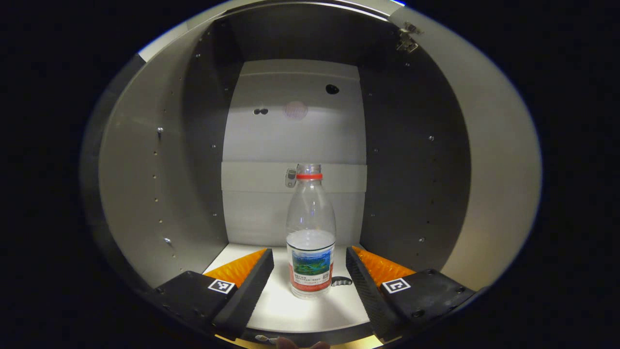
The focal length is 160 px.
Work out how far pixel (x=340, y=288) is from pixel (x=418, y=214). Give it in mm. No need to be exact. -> 195
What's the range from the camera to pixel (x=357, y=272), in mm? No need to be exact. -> 99
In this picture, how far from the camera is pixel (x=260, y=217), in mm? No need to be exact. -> 354
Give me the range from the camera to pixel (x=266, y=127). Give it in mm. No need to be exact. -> 347
